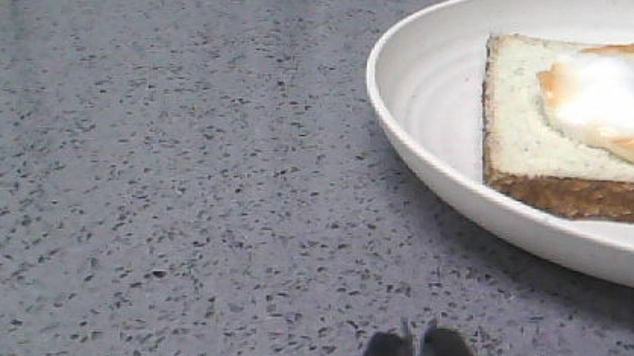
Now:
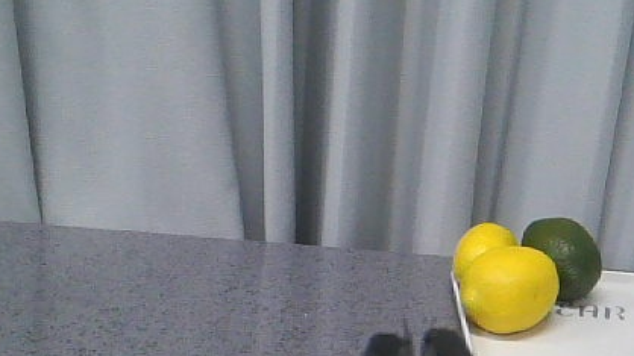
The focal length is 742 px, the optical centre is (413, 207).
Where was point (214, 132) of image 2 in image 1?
out of view
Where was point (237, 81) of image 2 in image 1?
out of view
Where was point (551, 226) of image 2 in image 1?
out of view
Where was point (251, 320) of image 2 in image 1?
out of view
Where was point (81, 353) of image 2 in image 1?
out of view
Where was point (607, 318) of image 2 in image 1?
out of view
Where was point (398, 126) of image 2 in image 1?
out of view
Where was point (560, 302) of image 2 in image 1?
out of view
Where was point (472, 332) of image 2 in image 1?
out of view
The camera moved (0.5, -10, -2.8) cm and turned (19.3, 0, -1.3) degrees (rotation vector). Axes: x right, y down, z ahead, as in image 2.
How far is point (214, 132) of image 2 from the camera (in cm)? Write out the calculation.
In image 1: out of view, so can't triangulate
Depth ≈ 71.1 cm
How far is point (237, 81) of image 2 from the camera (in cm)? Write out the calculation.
In image 1: out of view, so can't triangulate
Depth ≈ 71.9 cm
